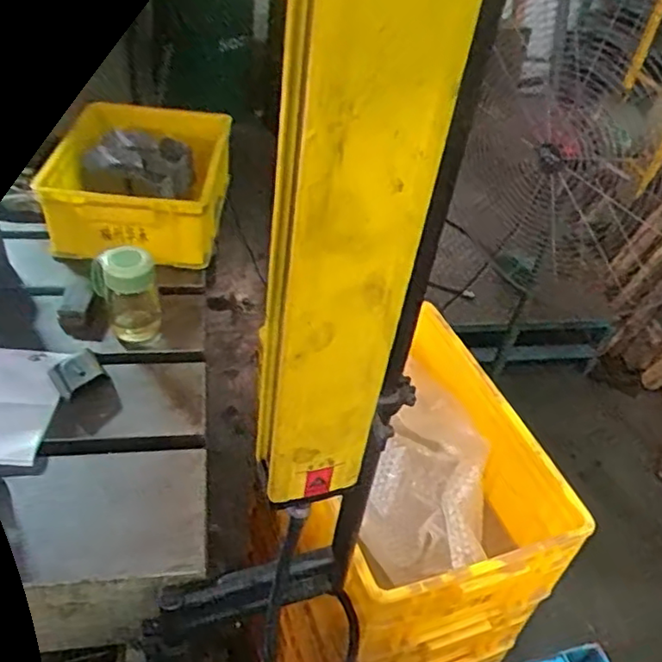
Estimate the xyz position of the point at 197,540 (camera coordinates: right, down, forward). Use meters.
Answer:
(-0.144, 0.226, 0.685)

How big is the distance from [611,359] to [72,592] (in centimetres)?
255.5

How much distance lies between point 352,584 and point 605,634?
48.79 inches

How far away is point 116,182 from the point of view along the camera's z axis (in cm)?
109.2

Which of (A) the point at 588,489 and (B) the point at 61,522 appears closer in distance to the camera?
(B) the point at 61,522

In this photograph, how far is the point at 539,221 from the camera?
5.212 ft

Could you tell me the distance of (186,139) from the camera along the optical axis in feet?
3.938

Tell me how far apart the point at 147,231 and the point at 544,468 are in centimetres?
70.0

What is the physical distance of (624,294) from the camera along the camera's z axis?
8.781 feet

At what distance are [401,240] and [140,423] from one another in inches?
22.63

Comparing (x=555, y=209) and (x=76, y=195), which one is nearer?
(x=76, y=195)

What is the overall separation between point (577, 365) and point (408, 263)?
2.467 m

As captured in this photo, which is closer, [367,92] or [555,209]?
[367,92]

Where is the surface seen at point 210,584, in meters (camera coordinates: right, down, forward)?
(-0.128, 0.270, 0.674)

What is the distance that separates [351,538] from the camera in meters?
0.679

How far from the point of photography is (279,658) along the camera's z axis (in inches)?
45.92

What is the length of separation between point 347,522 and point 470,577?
0.210 meters

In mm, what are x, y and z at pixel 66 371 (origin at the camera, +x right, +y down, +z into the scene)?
(-349, 53, 836)

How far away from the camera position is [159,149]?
119.6 centimetres

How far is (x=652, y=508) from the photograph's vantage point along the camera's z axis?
7.305 feet

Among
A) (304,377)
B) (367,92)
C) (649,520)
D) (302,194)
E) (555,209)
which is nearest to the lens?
(367,92)

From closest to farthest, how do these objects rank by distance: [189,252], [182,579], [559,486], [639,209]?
1. [182,579]
2. [559,486]
3. [189,252]
4. [639,209]

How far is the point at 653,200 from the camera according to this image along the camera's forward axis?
2579mm
